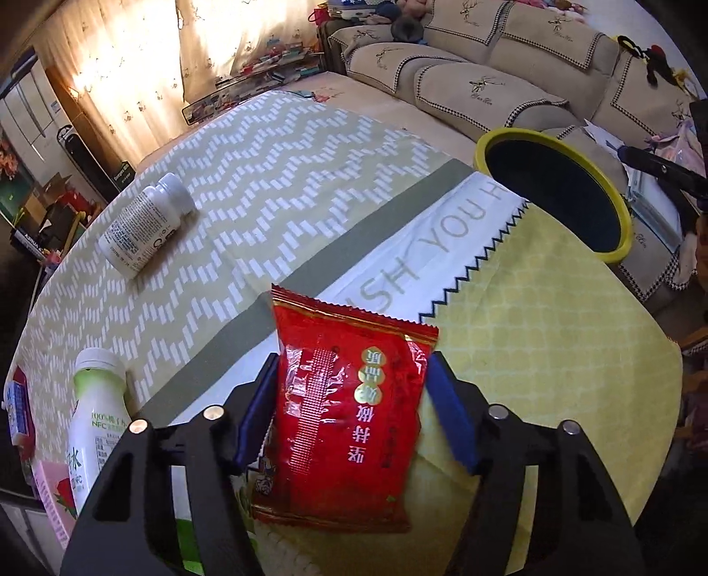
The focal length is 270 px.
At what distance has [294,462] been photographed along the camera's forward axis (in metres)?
0.089

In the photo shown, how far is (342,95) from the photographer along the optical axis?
4.581 ft

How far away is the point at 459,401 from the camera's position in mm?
82

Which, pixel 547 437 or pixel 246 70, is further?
pixel 246 70

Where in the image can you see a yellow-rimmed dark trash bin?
(552,195)

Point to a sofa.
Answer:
[486, 66]

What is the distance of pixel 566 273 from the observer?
0.145 meters

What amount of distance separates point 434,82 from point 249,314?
1354 mm

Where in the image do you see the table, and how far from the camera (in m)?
(288, 177), 0.214 m

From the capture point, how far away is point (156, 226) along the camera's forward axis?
0.560ft

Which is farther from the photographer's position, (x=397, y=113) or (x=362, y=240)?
(x=397, y=113)

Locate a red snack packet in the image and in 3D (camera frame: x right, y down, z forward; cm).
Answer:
(349, 408), at (-0.1, 4.6, 10.2)

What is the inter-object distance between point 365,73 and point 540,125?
47.10 inches

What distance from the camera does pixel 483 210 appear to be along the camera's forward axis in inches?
6.85

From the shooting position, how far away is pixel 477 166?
0.255 m

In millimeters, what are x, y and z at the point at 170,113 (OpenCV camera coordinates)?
(-1596, -1564, 1614)

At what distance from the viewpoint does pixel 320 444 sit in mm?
93

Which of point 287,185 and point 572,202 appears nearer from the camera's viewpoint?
point 287,185

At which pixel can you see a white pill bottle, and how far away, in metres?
(148, 222), 0.164 metres

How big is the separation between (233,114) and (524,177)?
1.397ft

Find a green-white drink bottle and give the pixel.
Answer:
(94,411)

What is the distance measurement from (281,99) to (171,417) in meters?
0.341

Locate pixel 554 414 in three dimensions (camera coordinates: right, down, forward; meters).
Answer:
(0.110, 0.067, 0.106)
